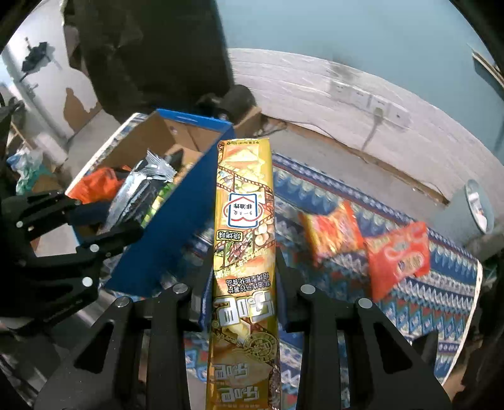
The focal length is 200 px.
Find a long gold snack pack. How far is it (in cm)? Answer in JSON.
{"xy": [244, 370], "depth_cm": 7.2}
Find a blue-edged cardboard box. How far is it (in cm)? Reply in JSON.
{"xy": [189, 205], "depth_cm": 27.6}
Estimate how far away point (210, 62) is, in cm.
69.5
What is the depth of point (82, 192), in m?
0.239
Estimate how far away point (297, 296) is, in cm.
7.5
